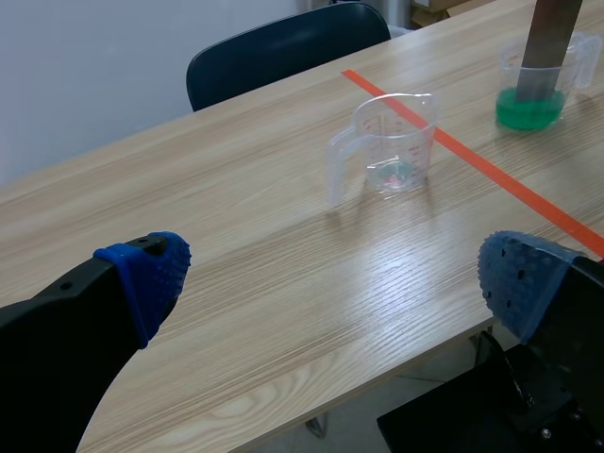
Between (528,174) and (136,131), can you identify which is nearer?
(528,174)

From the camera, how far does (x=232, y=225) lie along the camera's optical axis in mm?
452

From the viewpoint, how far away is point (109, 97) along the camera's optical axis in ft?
2.760

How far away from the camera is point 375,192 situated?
0.445 m

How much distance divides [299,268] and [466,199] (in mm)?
200

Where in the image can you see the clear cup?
[394,142]

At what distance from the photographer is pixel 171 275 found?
0.332 ft

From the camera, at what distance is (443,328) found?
31.0 cm

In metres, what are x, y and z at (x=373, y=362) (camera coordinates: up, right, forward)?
(-0.106, 0.056, 0.303)

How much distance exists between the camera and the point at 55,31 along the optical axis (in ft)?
2.353

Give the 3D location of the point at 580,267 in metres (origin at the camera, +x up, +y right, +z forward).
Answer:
(-0.007, 0.057, 0.076)

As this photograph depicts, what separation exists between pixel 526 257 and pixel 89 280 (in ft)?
0.326

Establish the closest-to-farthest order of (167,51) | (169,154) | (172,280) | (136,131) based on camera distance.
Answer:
(172,280)
(169,154)
(136,131)
(167,51)

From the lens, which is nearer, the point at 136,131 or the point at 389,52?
the point at 389,52

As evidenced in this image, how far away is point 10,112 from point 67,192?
8.48 inches

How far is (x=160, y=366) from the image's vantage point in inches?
13.25

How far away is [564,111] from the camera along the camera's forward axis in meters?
0.482

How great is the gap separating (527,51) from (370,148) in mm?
242
